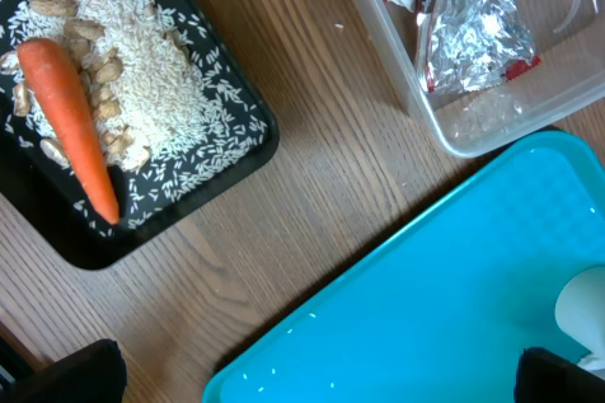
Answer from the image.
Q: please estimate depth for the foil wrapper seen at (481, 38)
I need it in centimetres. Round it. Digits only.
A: 28
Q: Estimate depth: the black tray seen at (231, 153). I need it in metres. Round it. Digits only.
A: 0.32
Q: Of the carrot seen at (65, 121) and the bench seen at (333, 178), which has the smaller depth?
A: carrot
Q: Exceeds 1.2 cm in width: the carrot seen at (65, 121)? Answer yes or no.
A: Yes.
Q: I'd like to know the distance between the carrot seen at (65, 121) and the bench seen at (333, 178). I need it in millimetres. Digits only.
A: 195
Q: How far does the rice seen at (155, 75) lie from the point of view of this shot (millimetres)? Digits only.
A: 295
